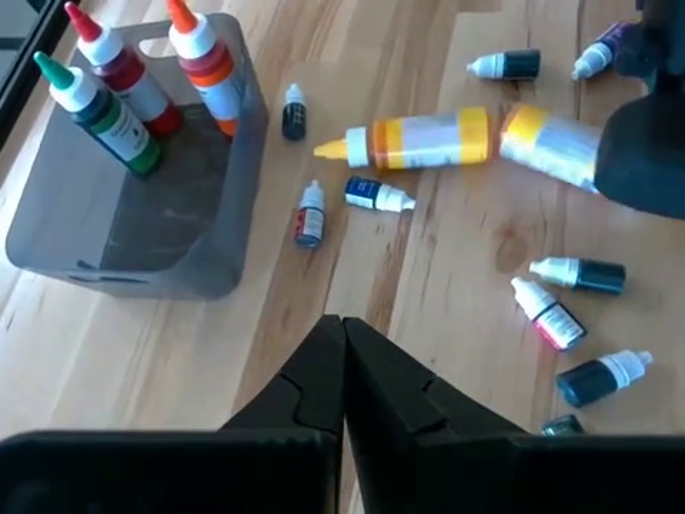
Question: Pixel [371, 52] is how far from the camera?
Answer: 39.3 cm

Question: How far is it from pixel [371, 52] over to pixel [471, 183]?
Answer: 15.1 cm

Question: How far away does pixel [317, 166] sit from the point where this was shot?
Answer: 35.9 cm

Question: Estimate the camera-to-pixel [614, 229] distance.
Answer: 30.2 cm

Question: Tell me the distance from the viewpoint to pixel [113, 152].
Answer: 34.6 cm

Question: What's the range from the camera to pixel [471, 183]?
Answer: 33.1 cm

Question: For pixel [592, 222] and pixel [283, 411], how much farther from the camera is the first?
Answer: 24.3 cm

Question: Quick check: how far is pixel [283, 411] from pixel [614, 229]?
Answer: 30.1 cm

